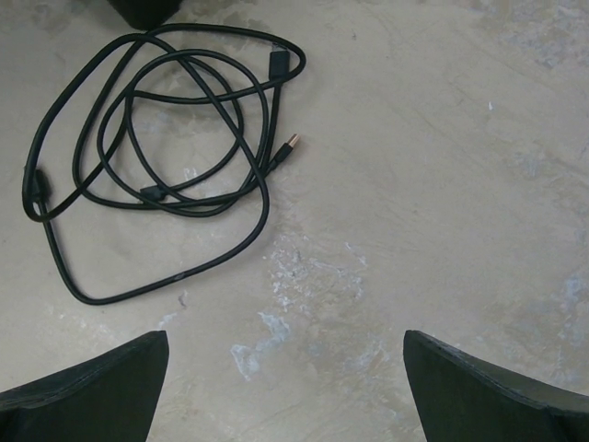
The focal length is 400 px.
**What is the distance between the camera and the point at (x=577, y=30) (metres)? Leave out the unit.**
0.376

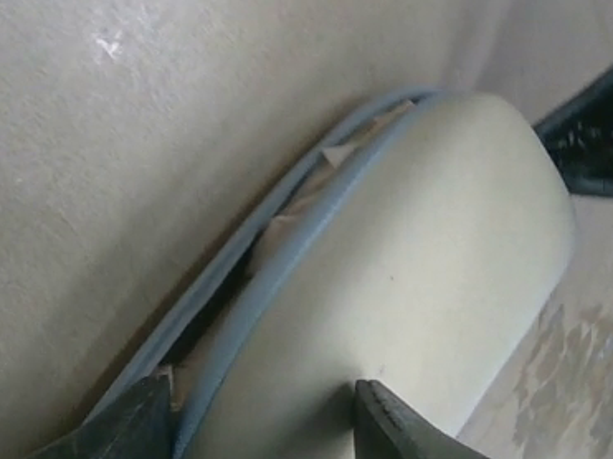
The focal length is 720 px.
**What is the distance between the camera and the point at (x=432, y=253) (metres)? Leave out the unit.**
0.169

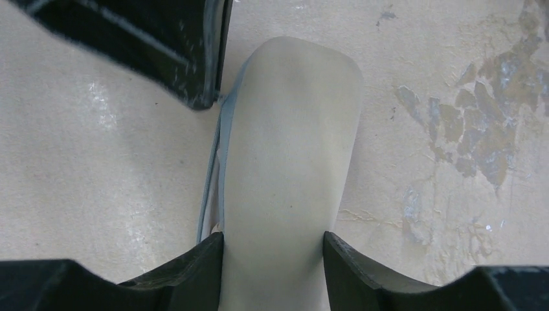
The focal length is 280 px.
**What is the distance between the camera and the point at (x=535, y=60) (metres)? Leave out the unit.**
0.224

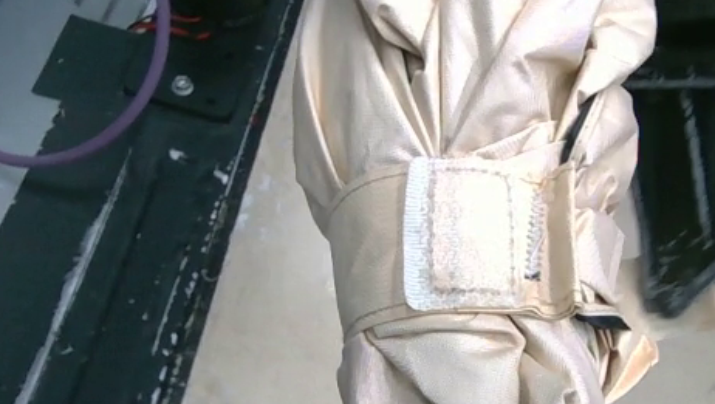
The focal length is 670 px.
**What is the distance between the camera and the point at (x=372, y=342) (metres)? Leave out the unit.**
0.105

